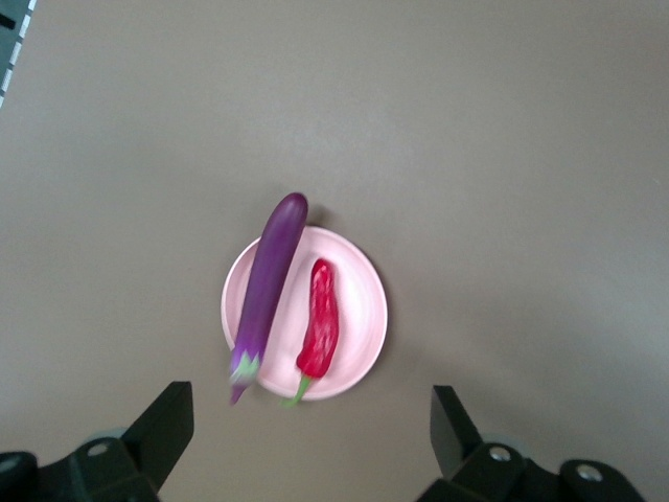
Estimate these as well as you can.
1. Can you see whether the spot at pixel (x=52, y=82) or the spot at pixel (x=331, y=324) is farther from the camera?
The spot at pixel (x=52, y=82).
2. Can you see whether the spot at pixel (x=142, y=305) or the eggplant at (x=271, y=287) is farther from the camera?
The spot at pixel (x=142, y=305).
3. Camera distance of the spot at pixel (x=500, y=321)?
Approximately 0.435 metres.
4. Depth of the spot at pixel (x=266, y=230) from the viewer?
Approximately 0.422 metres.
